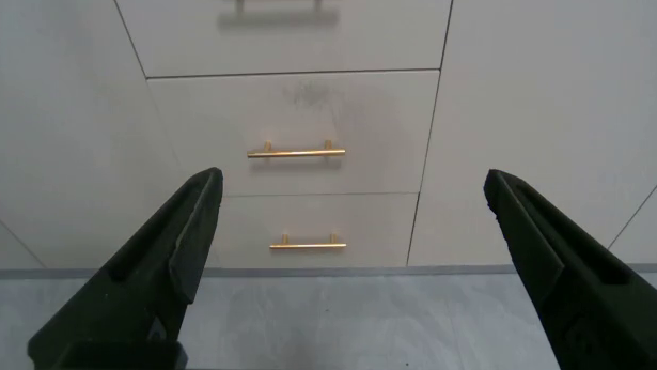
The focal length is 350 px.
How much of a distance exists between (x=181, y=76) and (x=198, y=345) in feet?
1.90

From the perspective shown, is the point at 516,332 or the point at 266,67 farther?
the point at 516,332

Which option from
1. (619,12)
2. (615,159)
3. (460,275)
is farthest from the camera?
(460,275)

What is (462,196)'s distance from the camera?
2.045 feet

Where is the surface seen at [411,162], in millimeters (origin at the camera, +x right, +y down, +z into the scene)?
(136, -37, 568)

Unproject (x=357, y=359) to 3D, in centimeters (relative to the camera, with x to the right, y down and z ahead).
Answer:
(6.0, 36.2, 71.6)

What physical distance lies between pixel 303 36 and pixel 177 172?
310mm

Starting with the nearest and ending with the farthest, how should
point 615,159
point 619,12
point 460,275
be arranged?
1. point 619,12
2. point 615,159
3. point 460,275

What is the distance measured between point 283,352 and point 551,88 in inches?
26.86

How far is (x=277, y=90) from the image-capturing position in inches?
18.95

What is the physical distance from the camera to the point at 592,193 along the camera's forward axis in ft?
2.04

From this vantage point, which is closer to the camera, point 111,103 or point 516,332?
point 111,103

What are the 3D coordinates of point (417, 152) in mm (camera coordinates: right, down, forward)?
(141, -52, 554)

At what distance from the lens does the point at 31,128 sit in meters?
0.53

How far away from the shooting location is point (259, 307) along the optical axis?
79.6 centimetres

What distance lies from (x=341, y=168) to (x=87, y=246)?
1.889 ft

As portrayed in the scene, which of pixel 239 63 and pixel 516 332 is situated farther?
pixel 516 332

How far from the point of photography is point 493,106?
50.1 cm

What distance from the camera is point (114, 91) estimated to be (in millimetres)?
480

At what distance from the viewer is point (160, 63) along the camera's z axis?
45.5 centimetres

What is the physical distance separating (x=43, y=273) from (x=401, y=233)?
3.019 feet

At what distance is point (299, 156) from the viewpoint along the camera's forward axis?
0.54 meters

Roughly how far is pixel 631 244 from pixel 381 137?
0.65 meters
